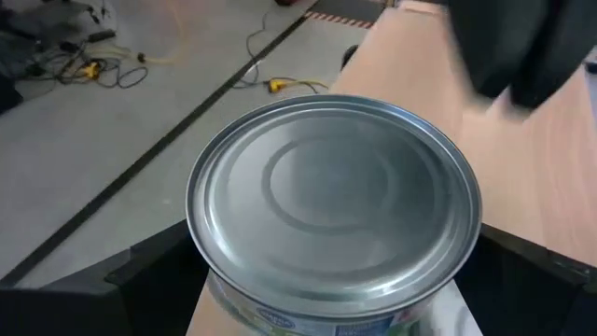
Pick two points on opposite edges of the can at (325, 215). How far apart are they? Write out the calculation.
Real span ~ 8.0 cm
Endpoints: (187, 215), (479, 215)
Apparent span = 479 - 187 = 292 px
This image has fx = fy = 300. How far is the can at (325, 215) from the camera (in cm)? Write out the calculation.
Distance = focal length * real span / apparent span = 300 * 8.0 / 292 = 8.2 cm
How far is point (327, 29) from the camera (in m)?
2.396
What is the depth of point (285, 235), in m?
0.083
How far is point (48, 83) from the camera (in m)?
2.013
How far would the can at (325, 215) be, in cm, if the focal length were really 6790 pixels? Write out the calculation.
Distance = focal length * real span / apparent span = 6790 * 8.0 / 292 = 186.0 cm
